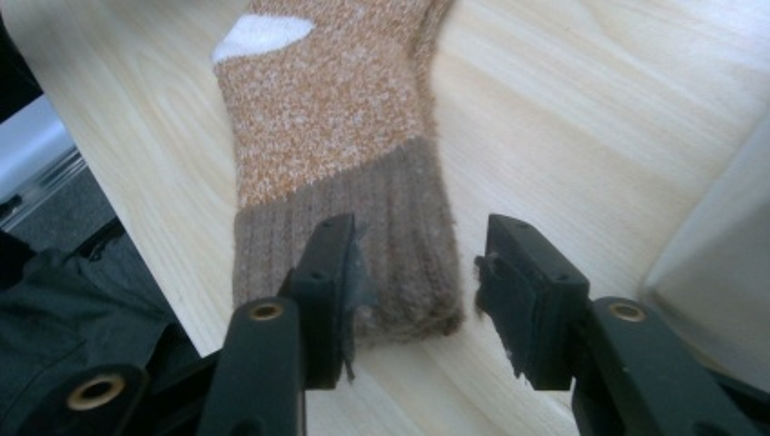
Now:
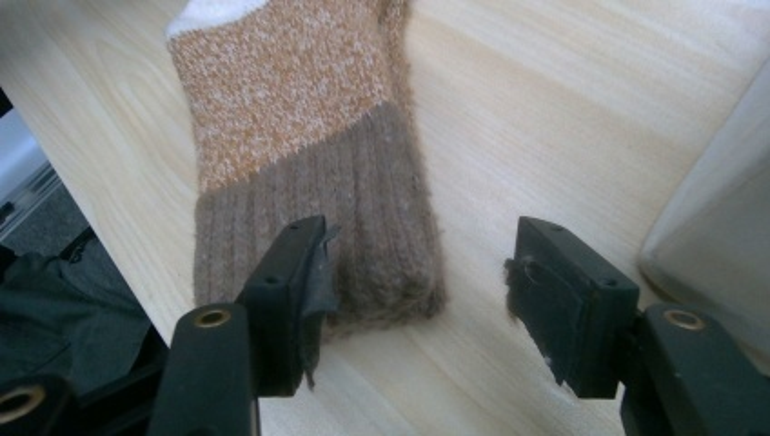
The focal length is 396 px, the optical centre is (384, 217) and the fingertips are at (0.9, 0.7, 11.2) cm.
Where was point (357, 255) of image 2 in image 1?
[390, 275]
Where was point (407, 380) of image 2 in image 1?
[421, 391]
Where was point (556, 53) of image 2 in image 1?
[571, 97]
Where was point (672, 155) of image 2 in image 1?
[673, 198]
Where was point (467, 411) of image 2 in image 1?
[476, 422]
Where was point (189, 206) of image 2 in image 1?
[223, 217]
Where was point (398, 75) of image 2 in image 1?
[424, 108]
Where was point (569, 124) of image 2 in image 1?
[580, 163]
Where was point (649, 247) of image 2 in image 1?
[650, 282]
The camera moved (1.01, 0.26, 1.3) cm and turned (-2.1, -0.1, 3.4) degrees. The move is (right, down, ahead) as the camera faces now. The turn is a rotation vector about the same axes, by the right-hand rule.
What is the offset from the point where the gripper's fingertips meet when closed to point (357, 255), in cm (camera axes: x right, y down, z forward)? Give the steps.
In image 1: (390, 275)
Lens distortion: small
Corrected for the turn = (390, 275) rotated by (2.1, 0.1, -3.4) degrees = (394, 260)
Disparity in x = 394 - 357 = 37 px
Pixels from centre = 394 - 384 = 10 px
Depth = (focal length * move right - pixels from centre * move ahead) / disparity = (396 * 1.01 - 10 * 1.3) / 37 = (399.96 - 13) / 37 = 386.96 / 37 = 10.5 cm
Right of the camera = (x - centre x) * depth / focal length = (357 - 384) * 10.5 / 396 = -0.7 cm
Down from the camera = (y - centre y) * depth / focal length = (255 - 217) * 10.5 / 396 = 1.0 cm
Offset = (right, down, depth) - fingertips = (-0.7, 1.0, 10.5) - (0.9, 0.7, 11.2) = (-1.6, 0.3, -0.7) cm
Between the fingers? yes
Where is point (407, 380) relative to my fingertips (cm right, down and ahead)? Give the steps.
In image 1: (421, 391)
Lens distortion: small
Corrected for the turn = (421, 391) rotated by (2.1, 0.1, -3.4) degrees = (431, 372)
Disparity in x = 431 - 407 = 24 px
Pixels from centre = 431 - 384 = 47 px
Depth = (focal length * move right - pixels from centre * move ahead) / disparity = (396 * 1.01 - 47 * 1.3) / 24 = (399.96 - 61.1) / 24 = 338.86 / 24 = 14.1 cm
Right of the camera = (x - centre x) * depth / focal length = (407 - 384) * 14.1 / 396 = 0.8 cm
Down from the camera = (y - centre y) * depth / focal length = (380 - 217) * 14.1 / 396 = 5.8 cm
Offset = (right, down, depth) - fingertips = (0.8, 5.8, 14.1) - (0.9, 0.7, 11.2) = (-0.1, 5.1, 2.9) cm
Between the fingers? no
